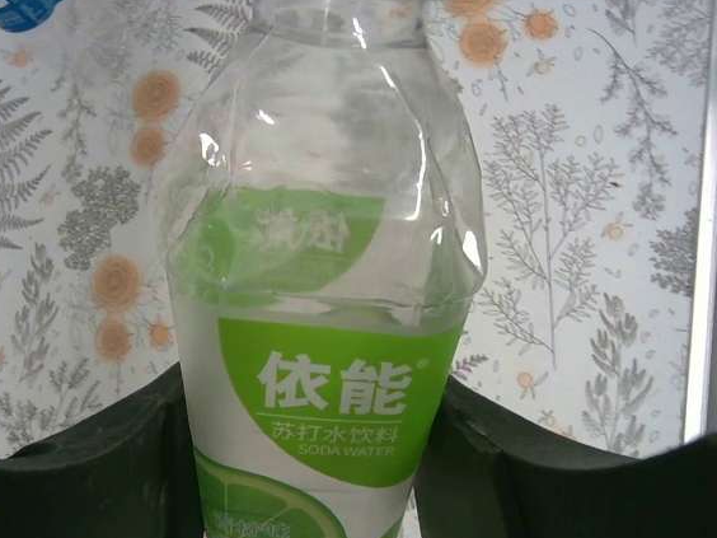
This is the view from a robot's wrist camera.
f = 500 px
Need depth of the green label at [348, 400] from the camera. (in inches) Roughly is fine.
~4 inches
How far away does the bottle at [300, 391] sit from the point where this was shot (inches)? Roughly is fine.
~4 inches
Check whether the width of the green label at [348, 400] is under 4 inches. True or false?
true
